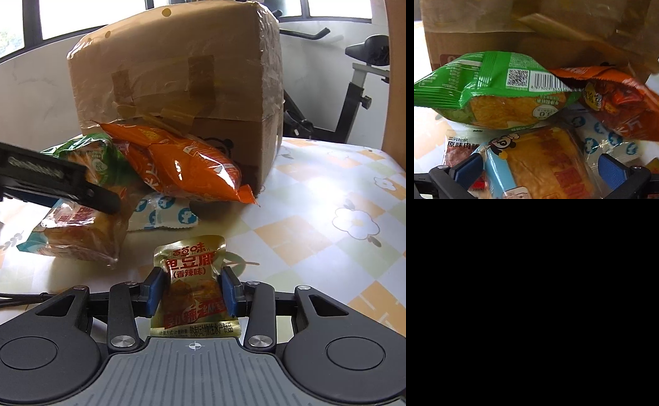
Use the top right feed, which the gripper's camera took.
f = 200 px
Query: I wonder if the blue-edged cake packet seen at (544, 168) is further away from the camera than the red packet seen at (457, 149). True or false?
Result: false
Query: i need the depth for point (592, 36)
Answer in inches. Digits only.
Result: 6.8
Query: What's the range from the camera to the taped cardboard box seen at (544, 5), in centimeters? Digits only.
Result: 15.3
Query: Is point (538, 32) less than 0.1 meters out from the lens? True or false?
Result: false
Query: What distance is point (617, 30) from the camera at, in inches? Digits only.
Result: 6.6
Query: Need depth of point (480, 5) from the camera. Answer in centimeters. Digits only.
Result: 15.2
